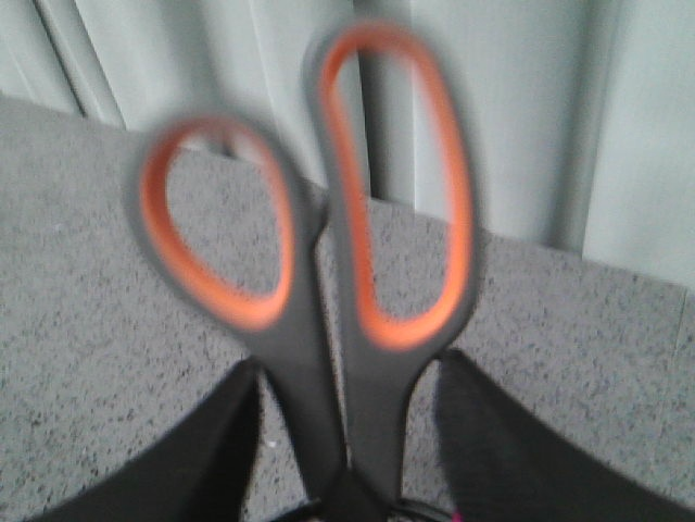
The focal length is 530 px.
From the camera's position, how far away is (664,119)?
0.888ft

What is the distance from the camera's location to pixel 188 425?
0.278 ft

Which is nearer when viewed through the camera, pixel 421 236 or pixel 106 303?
pixel 106 303

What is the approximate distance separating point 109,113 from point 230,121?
1.461 feet

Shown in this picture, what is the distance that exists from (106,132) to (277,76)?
24.2 centimetres

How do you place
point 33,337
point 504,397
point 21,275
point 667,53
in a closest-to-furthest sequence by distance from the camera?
1. point 504,397
2. point 667,53
3. point 33,337
4. point 21,275

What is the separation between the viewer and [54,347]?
0.310 meters

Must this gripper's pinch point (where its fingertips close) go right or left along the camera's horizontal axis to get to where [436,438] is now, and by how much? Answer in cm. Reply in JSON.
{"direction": "right", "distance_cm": 3.9}

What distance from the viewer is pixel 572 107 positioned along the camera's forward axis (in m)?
0.309

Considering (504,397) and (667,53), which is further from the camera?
(667,53)

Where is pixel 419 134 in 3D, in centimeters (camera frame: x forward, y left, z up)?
(34.8, -4.4, 7.5)

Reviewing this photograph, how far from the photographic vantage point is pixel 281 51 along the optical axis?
1.146 ft

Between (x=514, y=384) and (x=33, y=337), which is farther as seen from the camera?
(x=33, y=337)

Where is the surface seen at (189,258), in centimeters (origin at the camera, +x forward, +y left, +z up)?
(11.3, 3.4, -0.2)

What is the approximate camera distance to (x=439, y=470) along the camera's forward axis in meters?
0.240

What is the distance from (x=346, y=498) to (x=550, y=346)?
18.9cm

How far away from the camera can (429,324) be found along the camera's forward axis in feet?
0.427

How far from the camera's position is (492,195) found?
13.79 inches

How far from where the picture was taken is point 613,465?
0.776 feet

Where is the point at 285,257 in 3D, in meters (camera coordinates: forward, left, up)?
(0.117, 0.015, -0.002)

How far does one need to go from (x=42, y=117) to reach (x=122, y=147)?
0.422 ft

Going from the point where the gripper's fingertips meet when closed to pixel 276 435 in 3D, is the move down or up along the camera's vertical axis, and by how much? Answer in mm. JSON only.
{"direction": "down", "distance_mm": 58}

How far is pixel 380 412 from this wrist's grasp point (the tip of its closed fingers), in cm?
1.3

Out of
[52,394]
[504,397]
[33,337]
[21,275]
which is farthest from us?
[21,275]

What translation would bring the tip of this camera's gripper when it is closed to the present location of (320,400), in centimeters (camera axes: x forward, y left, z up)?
(0.4, 0.8, -0.3)

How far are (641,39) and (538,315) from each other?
151mm

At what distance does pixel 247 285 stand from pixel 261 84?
164 millimetres
